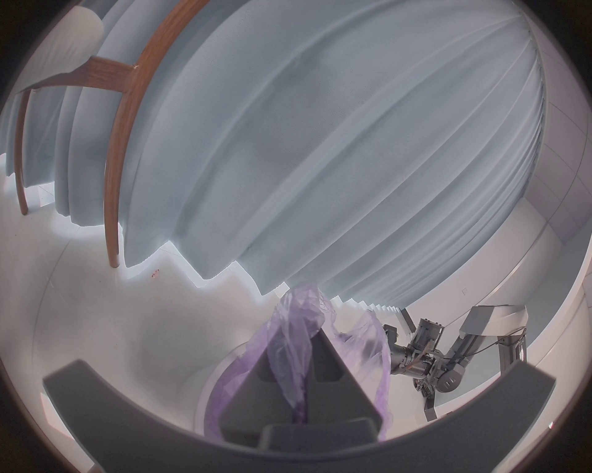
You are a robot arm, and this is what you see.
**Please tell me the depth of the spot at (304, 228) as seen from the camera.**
424 millimeters

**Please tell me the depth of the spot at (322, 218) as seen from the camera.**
394 millimeters

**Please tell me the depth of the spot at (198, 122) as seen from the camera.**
160 millimeters

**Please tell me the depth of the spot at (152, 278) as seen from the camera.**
271 millimeters

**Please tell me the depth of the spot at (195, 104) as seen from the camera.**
134 millimeters

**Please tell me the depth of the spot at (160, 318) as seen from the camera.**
246 millimeters

